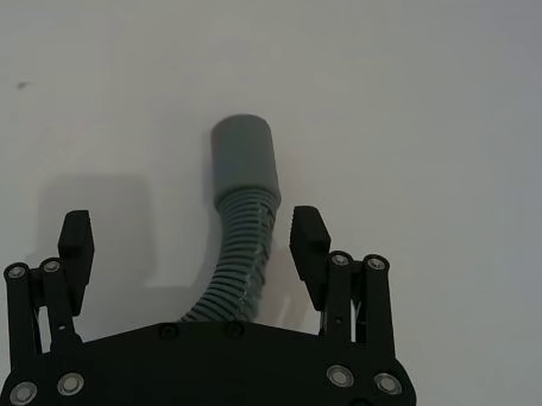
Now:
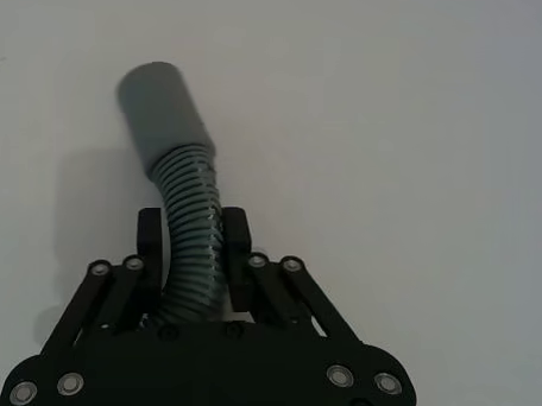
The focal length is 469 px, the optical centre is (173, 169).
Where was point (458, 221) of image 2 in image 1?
[437, 252]
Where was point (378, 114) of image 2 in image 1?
[369, 153]
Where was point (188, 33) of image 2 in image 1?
[200, 70]
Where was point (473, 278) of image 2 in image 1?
[449, 304]
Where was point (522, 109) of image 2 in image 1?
[496, 156]
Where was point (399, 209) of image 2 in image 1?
[386, 239]
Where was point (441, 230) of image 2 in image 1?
[422, 260]
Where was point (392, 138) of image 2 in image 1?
[381, 175]
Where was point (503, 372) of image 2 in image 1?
[473, 388]
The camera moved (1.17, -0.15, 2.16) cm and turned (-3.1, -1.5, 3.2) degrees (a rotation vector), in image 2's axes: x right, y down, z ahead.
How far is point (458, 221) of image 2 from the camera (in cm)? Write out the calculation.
Same point in image 1: (437, 252)
Lens distortion: small
With the camera's turn undone = (437, 252) rotated by (3.1, 1.5, -3.2) degrees = (455, 212)
Parallax in y = 212 - 221 = -9 px, too small to triangulate
Depth by eye ≈ 19.6 cm
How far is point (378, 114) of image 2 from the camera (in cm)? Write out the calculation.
Same point in image 1: (369, 153)
Lens distortion: small
With the camera's turn undone = (369, 153) rotated by (3.1, 1.5, -3.2) degrees = (382, 116)
Parallax in x = 382 - 378 = 4 px, too small to triangulate
Depth by eye ≈ 22.5 cm
